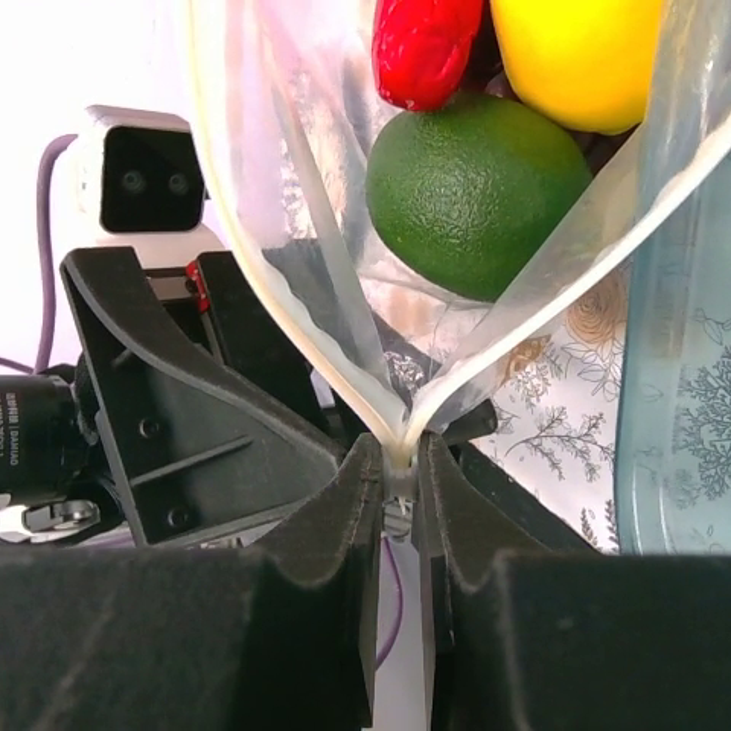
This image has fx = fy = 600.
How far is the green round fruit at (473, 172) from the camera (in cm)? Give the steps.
True span: about 6.1 cm
Edge pixels: (404, 261), (525, 106)
Span in pixels = sqrt((525 - 404)^2 + (261 - 106)^2) = 197 px
Distance = focal length * true span / span in pixels = 600 * 6.1 / 197 = 18.6 cm
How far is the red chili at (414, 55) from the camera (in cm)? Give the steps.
True span: about 2.8 cm
Edge pixels: (372, 55), (468, 55)
Span in pixels = 468 - 372 = 96 px
Distance = focal length * true span / span in pixels = 600 * 2.8 / 96 = 17.5 cm
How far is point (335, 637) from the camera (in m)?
0.051
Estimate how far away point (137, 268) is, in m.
0.197
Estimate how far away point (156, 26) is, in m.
0.581
